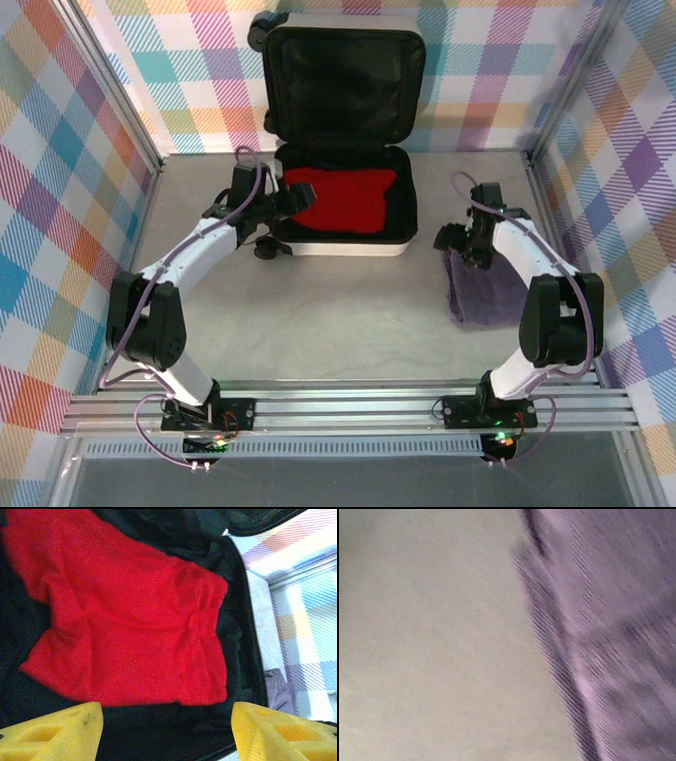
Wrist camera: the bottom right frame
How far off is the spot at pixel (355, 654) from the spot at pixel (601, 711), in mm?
110 millimetres.
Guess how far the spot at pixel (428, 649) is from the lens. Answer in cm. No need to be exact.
18 centimetres.
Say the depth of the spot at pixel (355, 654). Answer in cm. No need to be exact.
20 centimetres.
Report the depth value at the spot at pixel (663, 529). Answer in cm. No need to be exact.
14 centimetres.
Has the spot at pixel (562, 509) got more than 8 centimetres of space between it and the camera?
Yes.
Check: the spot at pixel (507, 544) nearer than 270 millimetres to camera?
Yes.
